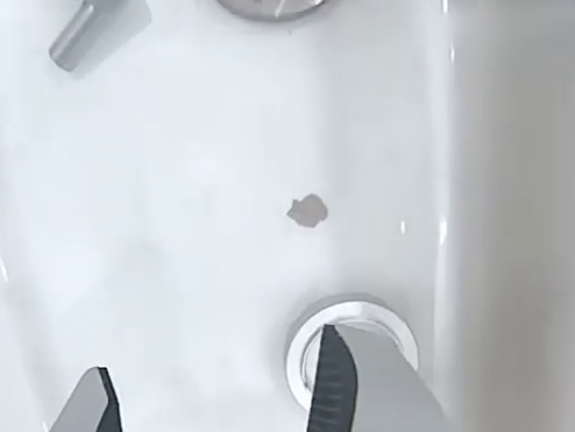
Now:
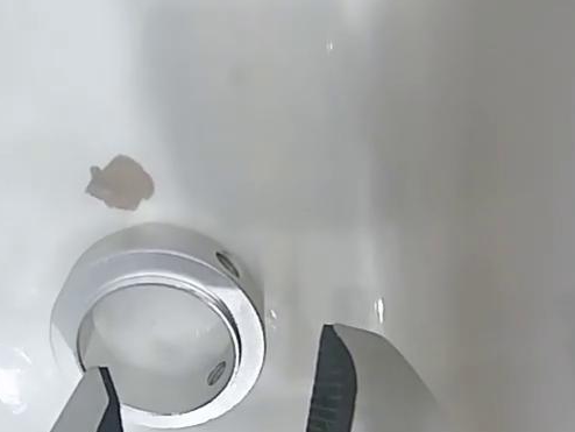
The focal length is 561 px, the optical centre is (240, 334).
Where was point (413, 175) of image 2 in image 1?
[477, 219]
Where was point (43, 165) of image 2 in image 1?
[257, 197]
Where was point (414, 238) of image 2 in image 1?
[477, 260]
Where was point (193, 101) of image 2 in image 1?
[353, 167]
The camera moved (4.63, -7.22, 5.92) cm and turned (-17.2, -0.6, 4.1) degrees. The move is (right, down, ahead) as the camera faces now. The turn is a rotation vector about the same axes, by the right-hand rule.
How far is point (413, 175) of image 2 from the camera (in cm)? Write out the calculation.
In image 1: (477, 219)
Lens distortion: small
Corrected for the turn = (477, 219) rotated by (17.2, 0.6, -4.1) degrees = (497, 5)
Shift in y = 5 - 175 = -170 px
Pixels from centre = 5 - 334 = -329 px
Depth = (focal length * move down - pixels from centre * move ahead) / shift = (561 * (-7.22) - (-329) * 5.92) / (-170) = (-4050.42 - (-1947.68)) / (-170) = -2102.74 / (-170) = 12.4 cm
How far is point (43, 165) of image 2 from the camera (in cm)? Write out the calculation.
In image 1: (257, 197)
Lens distortion: small
Corrected for the turn = (257, 197) rotated by (17.2, 0.6, -4.1) degrees = (248, -3)
Shift in x = 248 - 43 = 205 px
Pixels from centre = 248 - 240 = 8 px
Depth = (focal length * move right - pixels from centre * move ahead) / shift = (561 * 4.63 - 8 * 5.92) / 205 = (2597.43 - 47.36) / 205 = 2550.07 / 205 = 12.4 cm
